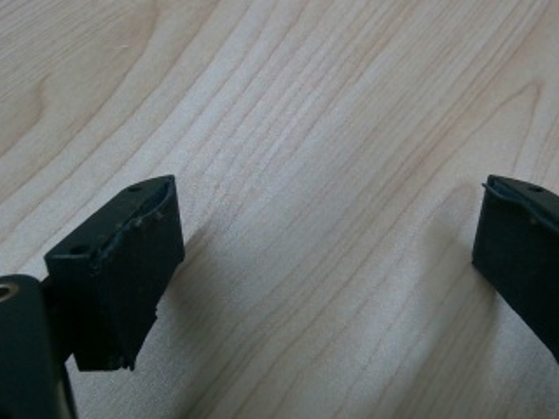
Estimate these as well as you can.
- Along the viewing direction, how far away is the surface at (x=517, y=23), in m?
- From where the picture was taken, the surface at (x=517, y=23) is about 0.132 m away.
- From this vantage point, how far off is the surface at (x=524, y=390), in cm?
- The camera sees the surface at (x=524, y=390) at a depth of 8.5 cm.
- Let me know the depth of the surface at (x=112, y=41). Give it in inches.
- From the lens, the surface at (x=112, y=41) is about 5.3 in away.
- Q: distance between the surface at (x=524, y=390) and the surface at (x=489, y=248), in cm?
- A straight line from the surface at (x=524, y=390) to the surface at (x=489, y=248) would be 3.4 cm long.
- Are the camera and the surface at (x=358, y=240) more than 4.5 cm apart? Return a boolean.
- True
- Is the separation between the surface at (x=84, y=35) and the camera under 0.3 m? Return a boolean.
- True
